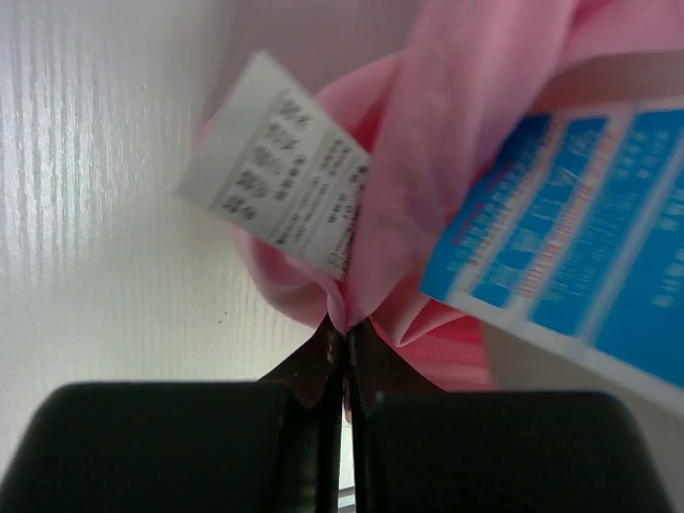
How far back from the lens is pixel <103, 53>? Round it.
about 5 in
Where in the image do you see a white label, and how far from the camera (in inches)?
<276, 162>, 5 in
